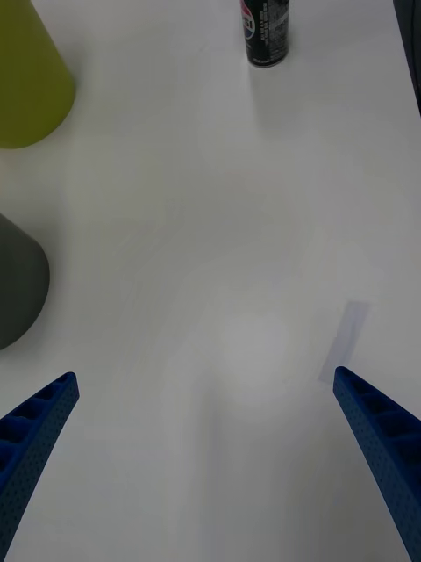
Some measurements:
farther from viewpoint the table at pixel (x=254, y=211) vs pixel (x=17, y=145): pixel (x=17, y=145)
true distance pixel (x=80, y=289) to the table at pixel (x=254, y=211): 0.22 meters
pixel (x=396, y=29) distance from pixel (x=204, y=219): 0.34 meters
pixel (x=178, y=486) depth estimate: 0.31 meters
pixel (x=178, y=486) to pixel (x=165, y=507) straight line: 0.02 meters
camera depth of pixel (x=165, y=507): 0.30 meters
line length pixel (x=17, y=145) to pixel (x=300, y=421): 0.50 meters
